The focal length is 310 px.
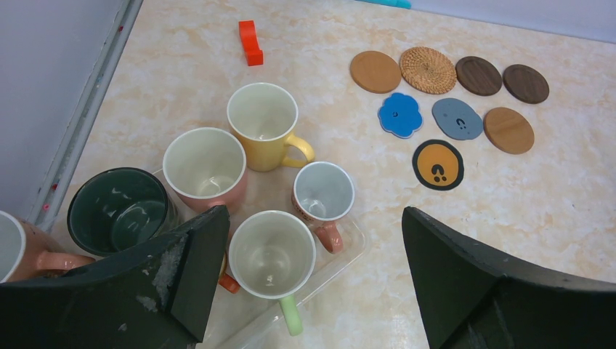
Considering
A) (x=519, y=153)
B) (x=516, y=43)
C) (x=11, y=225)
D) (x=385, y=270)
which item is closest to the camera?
(x=11, y=225)

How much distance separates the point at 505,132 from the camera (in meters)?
0.524

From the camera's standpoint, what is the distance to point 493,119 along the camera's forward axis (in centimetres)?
53.3

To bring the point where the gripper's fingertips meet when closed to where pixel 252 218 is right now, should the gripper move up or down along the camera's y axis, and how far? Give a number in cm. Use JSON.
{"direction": "down", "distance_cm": 2.2}

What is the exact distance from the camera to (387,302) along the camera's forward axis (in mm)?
388

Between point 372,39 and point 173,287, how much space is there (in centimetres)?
58.3

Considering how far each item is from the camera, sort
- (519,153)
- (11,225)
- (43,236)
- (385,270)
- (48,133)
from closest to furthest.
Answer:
(11,225) → (43,236) → (385,270) → (48,133) → (519,153)

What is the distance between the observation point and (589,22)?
0.661 m

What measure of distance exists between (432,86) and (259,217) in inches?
15.94

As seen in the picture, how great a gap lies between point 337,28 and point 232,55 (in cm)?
20.3

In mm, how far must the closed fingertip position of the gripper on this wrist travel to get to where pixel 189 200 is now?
199

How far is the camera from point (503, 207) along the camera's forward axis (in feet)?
1.540

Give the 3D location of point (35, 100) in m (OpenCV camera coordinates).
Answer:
(-0.370, -0.099, 0.414)

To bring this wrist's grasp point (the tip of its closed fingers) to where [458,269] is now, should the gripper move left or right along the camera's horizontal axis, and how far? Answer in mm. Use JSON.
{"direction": "right", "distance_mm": 42}

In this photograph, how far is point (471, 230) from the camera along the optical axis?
1.464ft

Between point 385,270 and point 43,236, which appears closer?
point 43,236

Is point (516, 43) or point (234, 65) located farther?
point (516, 43)

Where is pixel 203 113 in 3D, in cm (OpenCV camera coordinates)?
(-16.2, -9.1, 46.1)

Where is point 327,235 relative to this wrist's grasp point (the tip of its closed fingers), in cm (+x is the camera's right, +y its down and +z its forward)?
(1.6, 4.8, 19.8)

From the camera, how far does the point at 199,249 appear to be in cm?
11.1

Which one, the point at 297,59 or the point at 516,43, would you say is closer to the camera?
the point at 297,59

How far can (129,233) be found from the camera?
0.373 meters

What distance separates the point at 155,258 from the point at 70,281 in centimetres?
2.3

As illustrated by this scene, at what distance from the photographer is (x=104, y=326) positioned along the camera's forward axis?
6.3 centimetres

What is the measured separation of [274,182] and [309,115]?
12.5cm

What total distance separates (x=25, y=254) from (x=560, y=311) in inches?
14.13

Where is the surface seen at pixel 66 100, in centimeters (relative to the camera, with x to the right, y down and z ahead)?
(-37.3, -11.2, 46.9)
